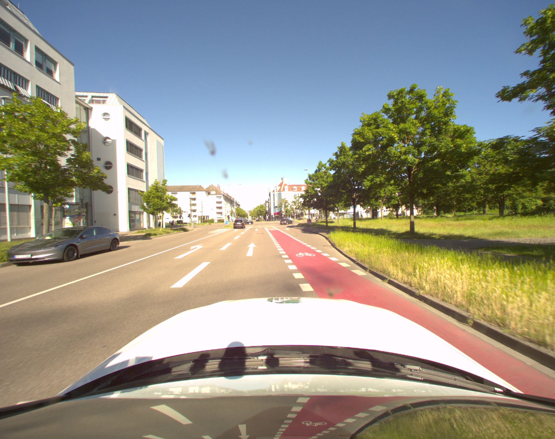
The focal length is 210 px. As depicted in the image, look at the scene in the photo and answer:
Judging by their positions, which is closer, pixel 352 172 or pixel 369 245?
pixel 369 245

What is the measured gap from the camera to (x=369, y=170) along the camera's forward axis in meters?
13.7

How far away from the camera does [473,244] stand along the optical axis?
28.8 feet

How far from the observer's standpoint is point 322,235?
60.2ft

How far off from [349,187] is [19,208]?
28.3m

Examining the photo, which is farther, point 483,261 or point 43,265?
point 43,265

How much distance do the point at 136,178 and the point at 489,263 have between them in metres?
41.6

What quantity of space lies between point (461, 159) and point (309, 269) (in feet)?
35.7

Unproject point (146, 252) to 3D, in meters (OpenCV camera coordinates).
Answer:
(-6.97, 1.73, 10.76)

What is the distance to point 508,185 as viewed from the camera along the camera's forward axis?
705 cm

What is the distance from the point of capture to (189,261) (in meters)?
7.98

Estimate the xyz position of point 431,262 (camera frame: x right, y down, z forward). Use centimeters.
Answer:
(349, 101, 482)

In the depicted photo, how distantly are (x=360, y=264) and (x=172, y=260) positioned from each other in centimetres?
711

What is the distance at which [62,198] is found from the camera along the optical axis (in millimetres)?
16630

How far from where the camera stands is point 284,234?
20693mm

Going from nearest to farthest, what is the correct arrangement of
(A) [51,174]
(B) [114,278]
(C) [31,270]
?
(B) [114,278], (C) [31,270], (A) [51,174]

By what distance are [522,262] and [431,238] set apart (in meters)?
7.77

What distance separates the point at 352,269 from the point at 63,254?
11.2 metres

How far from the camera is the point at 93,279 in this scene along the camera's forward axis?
18.6 feet

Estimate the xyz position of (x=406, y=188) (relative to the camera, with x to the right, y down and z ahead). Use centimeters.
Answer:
(832, -197, 1384)

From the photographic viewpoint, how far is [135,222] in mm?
33710

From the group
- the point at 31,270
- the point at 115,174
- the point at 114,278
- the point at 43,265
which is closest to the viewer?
the point at 114,278
